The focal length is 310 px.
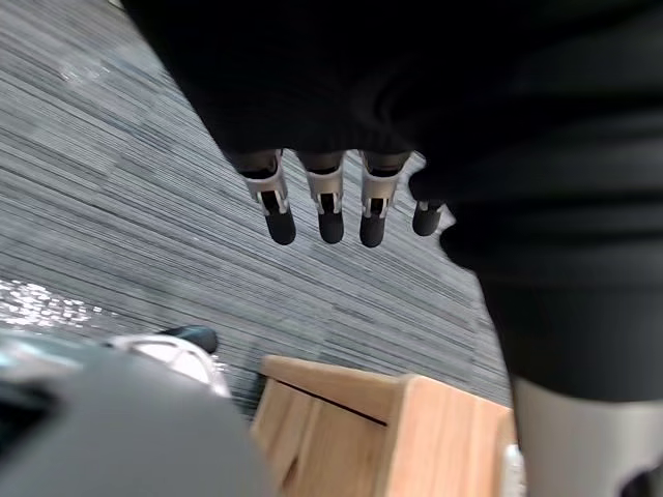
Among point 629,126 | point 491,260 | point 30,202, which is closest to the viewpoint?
point 629,126

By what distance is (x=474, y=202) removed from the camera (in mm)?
69

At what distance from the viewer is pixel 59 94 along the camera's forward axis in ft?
2.17

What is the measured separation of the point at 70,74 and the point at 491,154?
3.156 feet

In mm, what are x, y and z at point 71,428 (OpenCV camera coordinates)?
(-107, 68, 124)

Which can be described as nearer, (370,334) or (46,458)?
(46,458)

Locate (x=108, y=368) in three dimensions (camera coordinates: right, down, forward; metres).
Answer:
(-0.118, 0.056, 0.159)

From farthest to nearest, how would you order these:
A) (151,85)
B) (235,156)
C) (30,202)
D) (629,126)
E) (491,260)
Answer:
(151,85) > (30,202) > (235,156) > (491,260) > (629,126)

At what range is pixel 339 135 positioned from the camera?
0.282ft

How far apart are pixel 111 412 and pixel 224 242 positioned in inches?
25.61

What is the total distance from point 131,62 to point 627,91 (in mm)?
1019

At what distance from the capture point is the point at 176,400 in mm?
164

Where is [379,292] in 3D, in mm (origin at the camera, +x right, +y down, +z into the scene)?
(123, 107, 975)

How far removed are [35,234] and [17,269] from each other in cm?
6.9

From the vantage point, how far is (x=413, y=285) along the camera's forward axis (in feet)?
3.48

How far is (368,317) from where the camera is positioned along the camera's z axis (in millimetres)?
923

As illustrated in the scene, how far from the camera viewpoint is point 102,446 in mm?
123

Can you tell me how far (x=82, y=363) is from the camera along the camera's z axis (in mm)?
154

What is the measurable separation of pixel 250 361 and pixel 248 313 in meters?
0.11

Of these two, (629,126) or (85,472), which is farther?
(85,472)

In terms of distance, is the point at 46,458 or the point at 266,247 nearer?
the point at 46,458

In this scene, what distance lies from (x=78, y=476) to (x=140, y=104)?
0.87 m

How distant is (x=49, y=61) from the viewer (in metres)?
0.67
